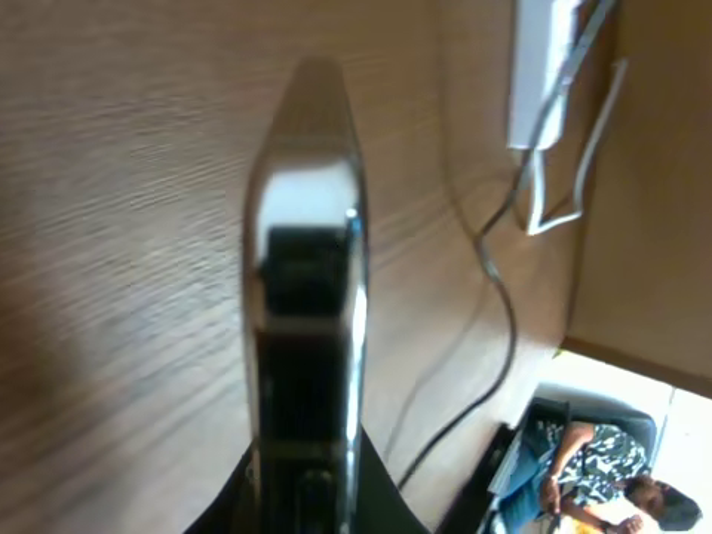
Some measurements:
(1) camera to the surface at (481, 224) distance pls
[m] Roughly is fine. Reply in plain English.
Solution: The z-distance from the camera to the surface at (481, 224) is 0.39 metres.
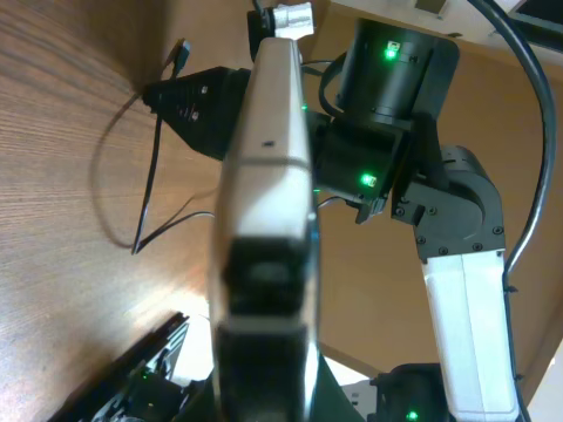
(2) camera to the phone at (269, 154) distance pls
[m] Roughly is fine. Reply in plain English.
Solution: The z-distance from the camera to the phone at (269, 154) is 0.06 metres.
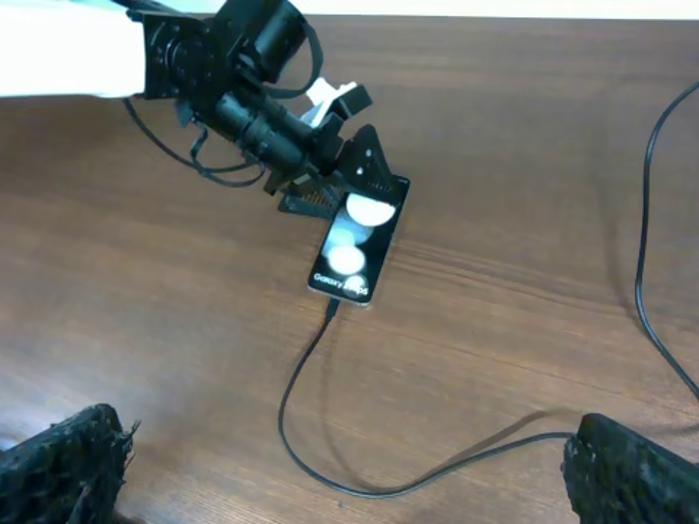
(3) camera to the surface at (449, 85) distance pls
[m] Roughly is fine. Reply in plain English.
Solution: The z-distance from the camera to the surface at (449, 85) is 0.63 metres.
